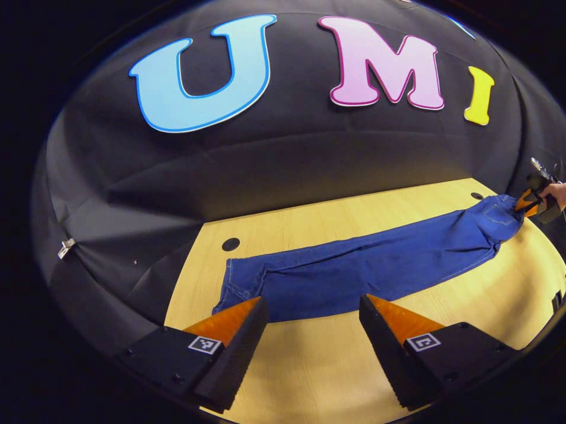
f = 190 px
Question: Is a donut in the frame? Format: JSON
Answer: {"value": false}

Question: What's the depth to the jeans seen at x=359, y=265, in cm? A rough figure will do. Format: JSON
Answer: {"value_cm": 34}

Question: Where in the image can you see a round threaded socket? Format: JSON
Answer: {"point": null}

